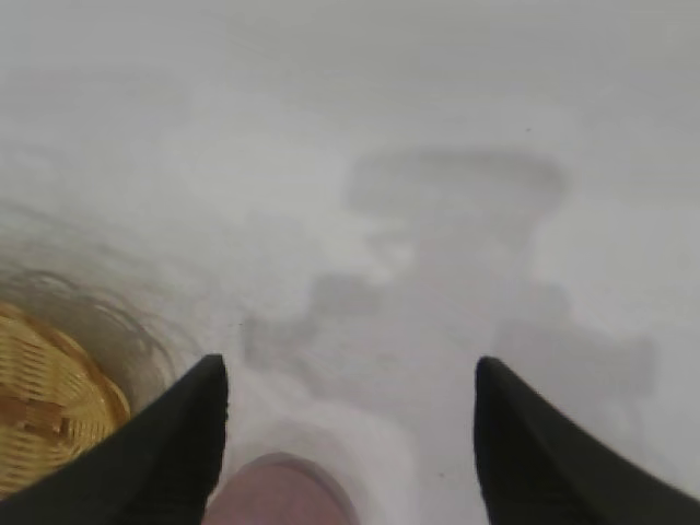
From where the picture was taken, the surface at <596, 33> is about 0.216 meters away.
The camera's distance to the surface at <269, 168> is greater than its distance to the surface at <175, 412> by 0.145 meters.
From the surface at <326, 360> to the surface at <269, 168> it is 0.084 meters.
